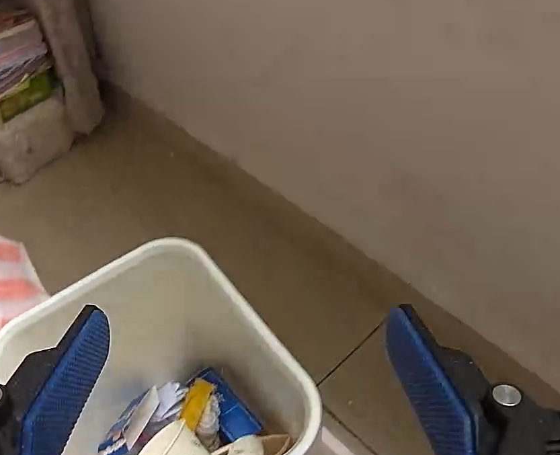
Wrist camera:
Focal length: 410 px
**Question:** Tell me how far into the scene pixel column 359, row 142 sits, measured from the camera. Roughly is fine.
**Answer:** 454 mm

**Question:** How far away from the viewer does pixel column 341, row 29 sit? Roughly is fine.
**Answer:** 378 mm

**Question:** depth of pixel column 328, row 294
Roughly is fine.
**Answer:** 614 mm

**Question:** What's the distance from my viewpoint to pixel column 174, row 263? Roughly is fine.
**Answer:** 362 mm

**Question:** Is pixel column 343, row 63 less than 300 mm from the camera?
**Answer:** No

